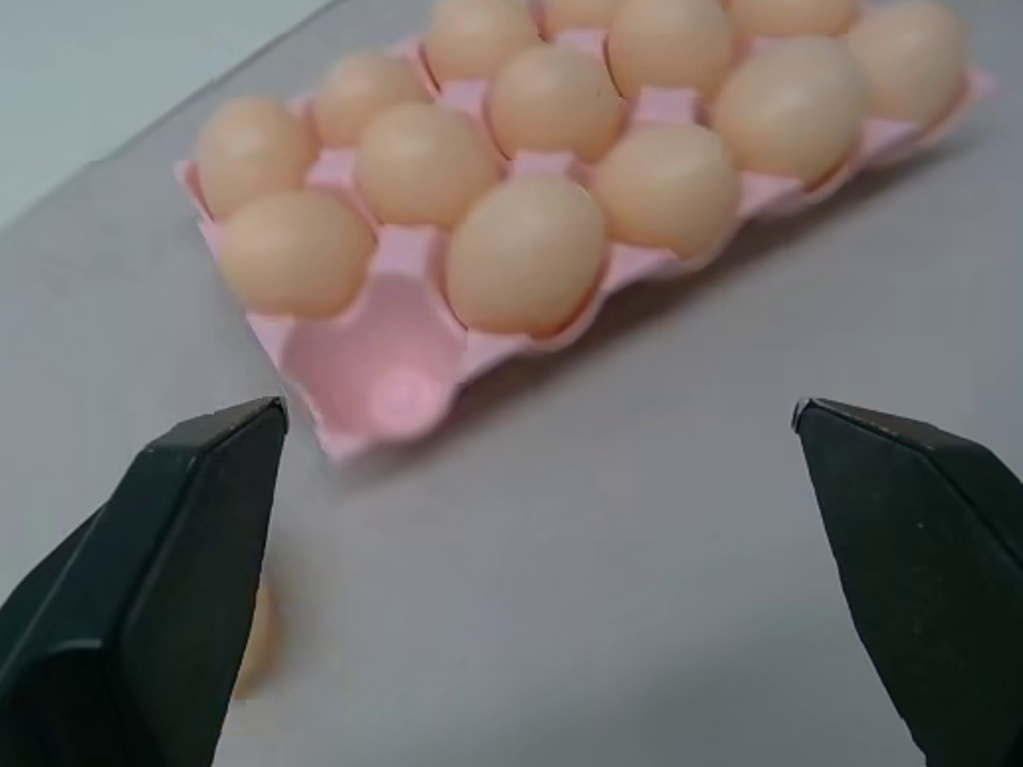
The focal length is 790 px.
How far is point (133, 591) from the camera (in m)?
0.061
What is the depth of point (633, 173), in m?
0.204
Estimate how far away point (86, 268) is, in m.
0.275
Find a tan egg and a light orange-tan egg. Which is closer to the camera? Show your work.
Tan egg: pixel (528, 248), depth ≈ 19.5 cm
Light orange-tan egg: pixel (254, 153), depth ≈ 24.0 cm
Comparison: 19.5 < 24.0
Answer: tan egg
